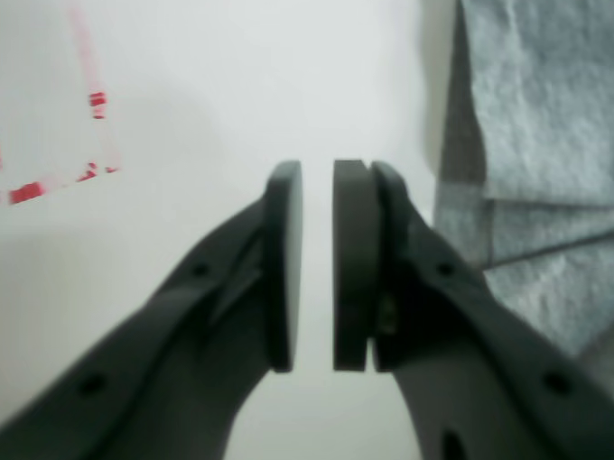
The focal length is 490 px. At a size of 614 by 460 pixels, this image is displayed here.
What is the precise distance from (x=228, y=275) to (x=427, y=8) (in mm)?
184

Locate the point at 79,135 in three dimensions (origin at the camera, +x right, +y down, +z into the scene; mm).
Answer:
(-124, -52, 275)

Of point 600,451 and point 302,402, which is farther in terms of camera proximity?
point 302,402

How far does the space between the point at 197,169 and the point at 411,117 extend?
0.11m

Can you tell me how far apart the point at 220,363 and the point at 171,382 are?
16 millimetres

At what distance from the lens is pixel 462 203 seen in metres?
0.22

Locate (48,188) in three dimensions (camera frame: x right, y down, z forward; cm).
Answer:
(-14.5, -2.3, 28.3)

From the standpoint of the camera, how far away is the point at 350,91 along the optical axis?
0.23m

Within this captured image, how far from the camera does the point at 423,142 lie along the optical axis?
22.1 cm

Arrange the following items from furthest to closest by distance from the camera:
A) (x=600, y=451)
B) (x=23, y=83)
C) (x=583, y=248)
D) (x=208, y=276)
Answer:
(x=23, y=83) → (x=583, y=248) → (x=208, y=276) → (x=600, y=451)

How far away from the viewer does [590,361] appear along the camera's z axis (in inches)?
7.85

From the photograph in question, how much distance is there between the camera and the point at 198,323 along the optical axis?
0.250 ft

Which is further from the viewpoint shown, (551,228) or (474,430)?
(551,228)

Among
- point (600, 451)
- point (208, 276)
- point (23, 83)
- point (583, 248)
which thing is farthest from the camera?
point (23, 83)

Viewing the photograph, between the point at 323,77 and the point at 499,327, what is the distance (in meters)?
0.18

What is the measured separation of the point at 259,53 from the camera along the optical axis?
0.24 m

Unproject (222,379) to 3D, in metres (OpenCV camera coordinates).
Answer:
(-0.014, 0.026, 0.085)

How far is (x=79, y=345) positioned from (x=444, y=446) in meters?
0.25

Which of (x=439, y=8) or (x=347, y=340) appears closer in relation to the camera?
(x=347, y=340)

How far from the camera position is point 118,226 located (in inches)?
10.64

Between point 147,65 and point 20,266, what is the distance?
139 millimetres

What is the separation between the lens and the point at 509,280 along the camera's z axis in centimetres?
20.5

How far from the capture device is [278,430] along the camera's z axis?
9.75 inches
